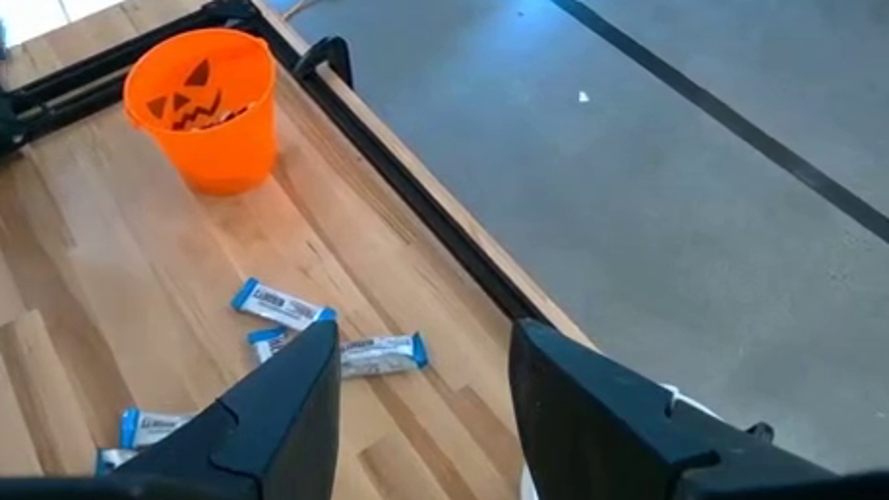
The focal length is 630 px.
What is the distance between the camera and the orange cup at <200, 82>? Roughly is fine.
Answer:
Roughly 27 inches
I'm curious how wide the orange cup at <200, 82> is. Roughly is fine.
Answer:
Roughly 6 inches
